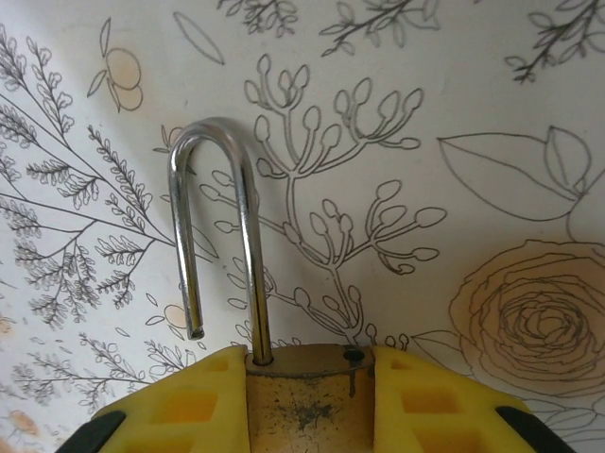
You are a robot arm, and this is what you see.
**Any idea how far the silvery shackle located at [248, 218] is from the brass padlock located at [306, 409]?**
1.7 inches

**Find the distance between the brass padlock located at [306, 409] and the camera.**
3.0 inches

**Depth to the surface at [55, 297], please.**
5.1 inches

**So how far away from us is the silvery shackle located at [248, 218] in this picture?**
3.1 inches

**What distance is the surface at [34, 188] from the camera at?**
4.3 inches

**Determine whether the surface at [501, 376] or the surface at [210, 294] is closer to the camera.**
the surface at [501, 376]

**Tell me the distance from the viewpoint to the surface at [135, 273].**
4.3 inches

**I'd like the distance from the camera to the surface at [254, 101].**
3.0 inches

